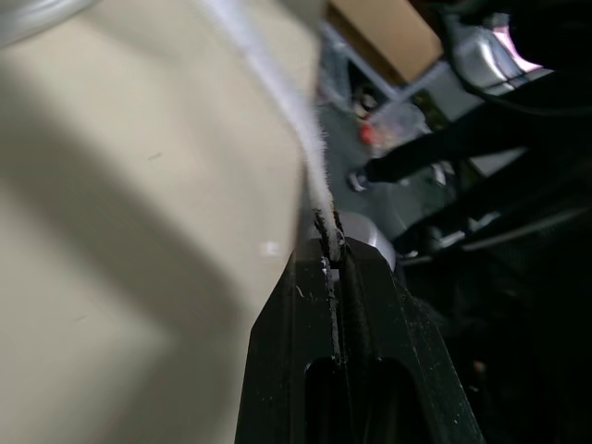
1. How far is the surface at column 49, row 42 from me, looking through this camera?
5.5 inches.
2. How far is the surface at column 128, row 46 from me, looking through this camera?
6.5 inches.
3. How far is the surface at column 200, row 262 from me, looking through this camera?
5.5 inches.
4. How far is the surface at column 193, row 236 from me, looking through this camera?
5.6 inches.
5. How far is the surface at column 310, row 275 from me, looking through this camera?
2.9 inches.
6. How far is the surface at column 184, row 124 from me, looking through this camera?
6.5 inches.
